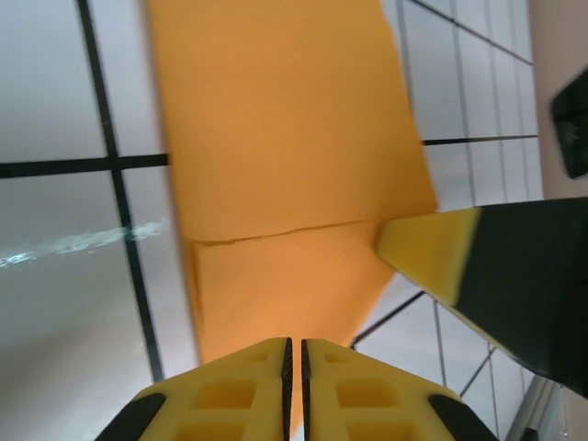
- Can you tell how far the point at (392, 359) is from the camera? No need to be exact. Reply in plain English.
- Its depth is about 22 centimeters.
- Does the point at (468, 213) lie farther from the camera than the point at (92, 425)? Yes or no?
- yes
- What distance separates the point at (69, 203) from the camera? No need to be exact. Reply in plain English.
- Somewhere near 10 centimeters.
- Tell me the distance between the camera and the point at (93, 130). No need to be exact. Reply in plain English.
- That's 10 centimeters.
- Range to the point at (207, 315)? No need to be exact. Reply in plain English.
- 13 centimeters or so.
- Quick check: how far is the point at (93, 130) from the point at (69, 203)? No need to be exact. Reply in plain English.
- About 2 centimeters.
